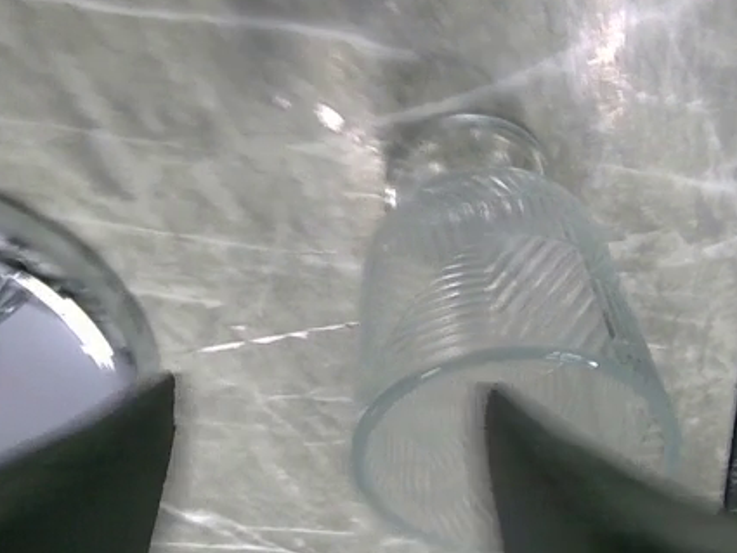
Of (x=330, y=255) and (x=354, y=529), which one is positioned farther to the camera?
(x=354, y=529)

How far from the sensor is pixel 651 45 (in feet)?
0.66

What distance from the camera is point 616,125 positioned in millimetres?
215

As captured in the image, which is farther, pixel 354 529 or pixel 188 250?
pixel 354 529

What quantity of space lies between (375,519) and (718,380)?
177mm

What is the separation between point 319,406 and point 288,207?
0.331ft

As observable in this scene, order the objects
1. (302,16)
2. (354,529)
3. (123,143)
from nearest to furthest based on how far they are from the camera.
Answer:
(302,16) < (123,143) < (354,529)

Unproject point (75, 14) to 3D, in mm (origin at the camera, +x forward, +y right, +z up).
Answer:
(199, -85, 76)

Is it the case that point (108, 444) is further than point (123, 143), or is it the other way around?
point (123, 143)

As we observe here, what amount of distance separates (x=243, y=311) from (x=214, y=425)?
7.2cm

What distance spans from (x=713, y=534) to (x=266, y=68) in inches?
7.05

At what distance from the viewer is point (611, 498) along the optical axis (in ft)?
0.27

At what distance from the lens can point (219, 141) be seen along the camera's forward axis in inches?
8.73

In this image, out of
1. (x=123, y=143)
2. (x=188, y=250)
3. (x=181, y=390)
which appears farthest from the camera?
(x=181, y=390)

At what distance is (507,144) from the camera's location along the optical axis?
0.22 meters

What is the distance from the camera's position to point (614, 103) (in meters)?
0.21

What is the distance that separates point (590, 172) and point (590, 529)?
17.2cm

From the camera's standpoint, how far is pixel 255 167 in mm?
227

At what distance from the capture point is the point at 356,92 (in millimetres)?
211

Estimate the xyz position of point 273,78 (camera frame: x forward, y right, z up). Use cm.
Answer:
(20.9, -2.9, 6.0)

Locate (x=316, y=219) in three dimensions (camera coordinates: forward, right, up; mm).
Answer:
(239, -18, 20)

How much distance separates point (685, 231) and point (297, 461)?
19.6cm

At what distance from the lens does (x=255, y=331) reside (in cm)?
27.1
